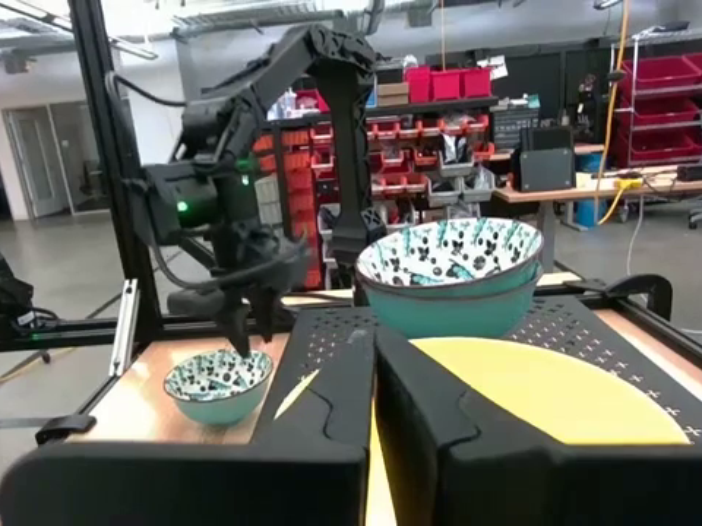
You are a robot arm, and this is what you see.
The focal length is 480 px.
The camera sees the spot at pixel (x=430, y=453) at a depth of 6 centimeters.
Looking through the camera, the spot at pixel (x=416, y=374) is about 8 centimeters away.
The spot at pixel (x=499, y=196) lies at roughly 229 centimeters from the camera.
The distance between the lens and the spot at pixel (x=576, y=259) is 345 centimeters.
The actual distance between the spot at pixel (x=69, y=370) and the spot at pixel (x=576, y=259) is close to 337 centimeters.
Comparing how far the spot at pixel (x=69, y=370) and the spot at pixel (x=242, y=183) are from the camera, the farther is the spot at pixel (x=69, y=370).
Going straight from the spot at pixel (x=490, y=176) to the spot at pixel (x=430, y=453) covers 237 centimeters.
